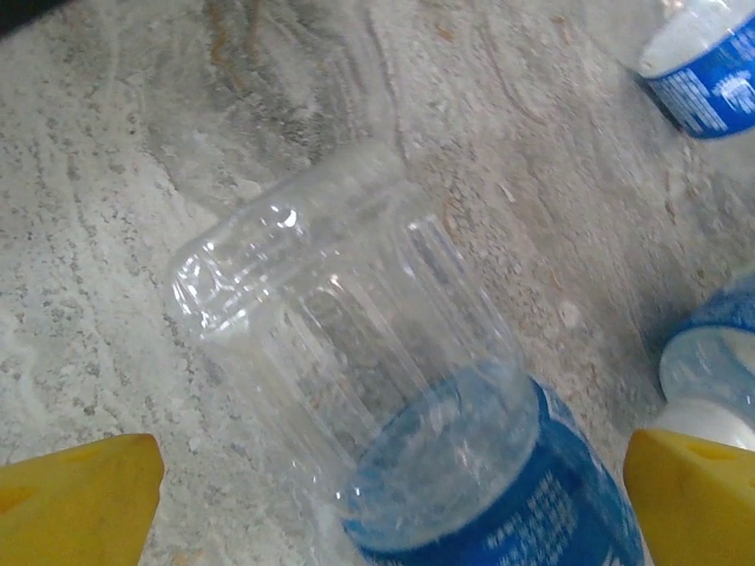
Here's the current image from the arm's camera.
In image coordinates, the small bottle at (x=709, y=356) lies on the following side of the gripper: right.
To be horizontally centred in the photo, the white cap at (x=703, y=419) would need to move left.
